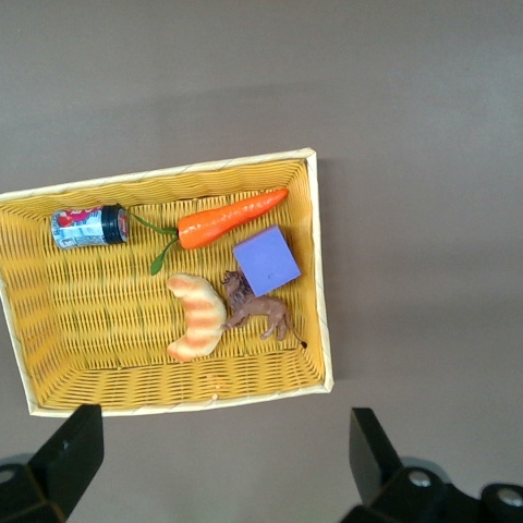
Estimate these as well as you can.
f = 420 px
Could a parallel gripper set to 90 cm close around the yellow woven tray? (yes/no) Yes
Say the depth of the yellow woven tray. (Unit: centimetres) 56.6
